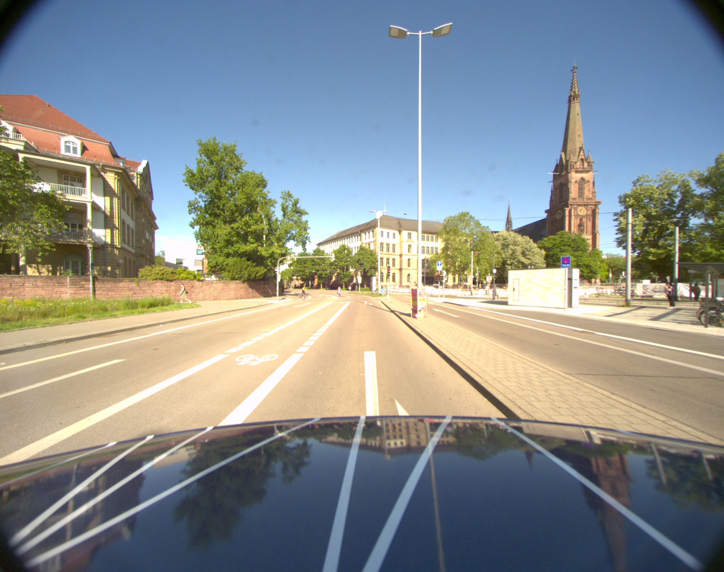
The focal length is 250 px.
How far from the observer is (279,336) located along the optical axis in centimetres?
899

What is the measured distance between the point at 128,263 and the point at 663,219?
78.2m

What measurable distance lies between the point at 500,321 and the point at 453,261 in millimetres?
53518

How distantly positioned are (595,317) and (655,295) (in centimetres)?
2971

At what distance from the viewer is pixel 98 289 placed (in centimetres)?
2039

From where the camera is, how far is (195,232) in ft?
112

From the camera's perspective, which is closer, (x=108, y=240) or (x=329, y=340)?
(x=329, y=340)

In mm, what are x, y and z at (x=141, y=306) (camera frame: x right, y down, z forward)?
(-13855, 1092, 15883)

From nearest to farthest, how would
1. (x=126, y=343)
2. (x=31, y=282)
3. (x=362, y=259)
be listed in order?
(x=126, y=343) → (x=31, y=282) → (x=362, y=259)

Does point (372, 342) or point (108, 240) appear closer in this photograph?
point (372, 342)

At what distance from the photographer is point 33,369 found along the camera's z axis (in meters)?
5.73

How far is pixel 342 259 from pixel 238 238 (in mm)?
46045

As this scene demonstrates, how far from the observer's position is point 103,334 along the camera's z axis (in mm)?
9359

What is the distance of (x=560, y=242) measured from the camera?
7834 centimetres

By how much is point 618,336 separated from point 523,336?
11.3 ft

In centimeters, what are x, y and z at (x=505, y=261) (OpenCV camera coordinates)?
(3997, -781, 7126)

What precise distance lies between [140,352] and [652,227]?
63.0 meters

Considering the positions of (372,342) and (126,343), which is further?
(126,343)

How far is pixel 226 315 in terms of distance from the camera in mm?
16379

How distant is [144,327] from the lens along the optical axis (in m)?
10.9

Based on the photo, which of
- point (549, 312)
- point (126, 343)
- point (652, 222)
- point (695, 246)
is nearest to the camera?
point (126, 343)

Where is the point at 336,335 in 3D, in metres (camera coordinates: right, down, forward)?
(-0.94, 1.61, 8.78)

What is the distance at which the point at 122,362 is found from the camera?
20.1ft
